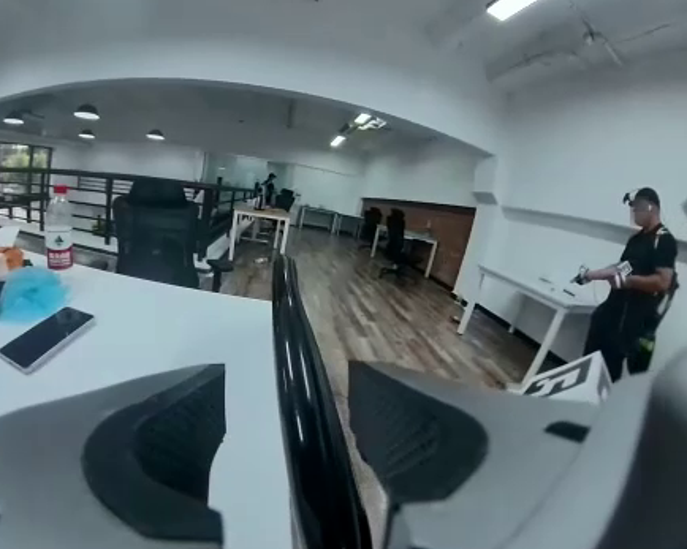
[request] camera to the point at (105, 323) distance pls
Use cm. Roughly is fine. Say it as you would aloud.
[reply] Thirty-two centimetres
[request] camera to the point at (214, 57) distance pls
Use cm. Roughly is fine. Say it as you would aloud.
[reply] One hundred seventy-five centimetres
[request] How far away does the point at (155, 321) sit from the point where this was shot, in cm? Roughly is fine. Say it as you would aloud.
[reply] Thirty-nine centimetres
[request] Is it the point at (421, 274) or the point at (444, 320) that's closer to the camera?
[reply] The point at (444, 320)
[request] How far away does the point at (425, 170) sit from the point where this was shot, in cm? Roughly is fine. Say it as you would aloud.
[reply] Four hundred ninety-two centimetres
